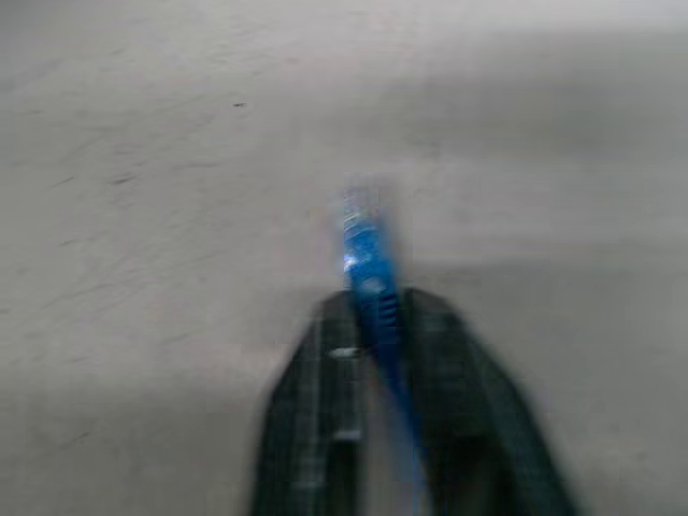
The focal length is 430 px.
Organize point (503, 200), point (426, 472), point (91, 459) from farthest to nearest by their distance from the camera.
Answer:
point (503, 200), point (91, 459), point (426, 472)

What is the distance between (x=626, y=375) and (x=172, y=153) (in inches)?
4.96

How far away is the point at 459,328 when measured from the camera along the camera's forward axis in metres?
0.080

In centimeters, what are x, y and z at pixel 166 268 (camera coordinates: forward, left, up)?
(10.5, 4.3, -0.2)

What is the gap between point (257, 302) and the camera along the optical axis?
3.98 inches

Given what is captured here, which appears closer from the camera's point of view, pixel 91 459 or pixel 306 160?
pixel 91 459

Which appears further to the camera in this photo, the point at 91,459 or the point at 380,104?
the point at 380,104

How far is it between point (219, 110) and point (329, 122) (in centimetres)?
3.3

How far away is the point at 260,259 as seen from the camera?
0.106 metres

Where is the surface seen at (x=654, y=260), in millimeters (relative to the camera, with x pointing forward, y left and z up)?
(102, -77, -1)

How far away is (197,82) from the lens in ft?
0.428

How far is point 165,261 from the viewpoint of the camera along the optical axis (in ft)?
0.347

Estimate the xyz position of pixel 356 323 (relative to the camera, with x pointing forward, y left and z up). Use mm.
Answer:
(86, -4, -13)

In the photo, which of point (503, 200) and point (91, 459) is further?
point (503, 200)

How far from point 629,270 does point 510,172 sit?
3.8 cm

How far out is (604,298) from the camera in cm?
9.9

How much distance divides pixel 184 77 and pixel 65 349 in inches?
3.38

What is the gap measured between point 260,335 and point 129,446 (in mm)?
35

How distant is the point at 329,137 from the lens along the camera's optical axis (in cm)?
12.1

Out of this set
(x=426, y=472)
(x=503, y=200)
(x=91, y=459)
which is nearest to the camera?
(x=426, y=472)

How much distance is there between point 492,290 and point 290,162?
0.063m

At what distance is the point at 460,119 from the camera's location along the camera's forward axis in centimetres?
12.2

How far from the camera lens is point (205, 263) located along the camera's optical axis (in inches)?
4.15
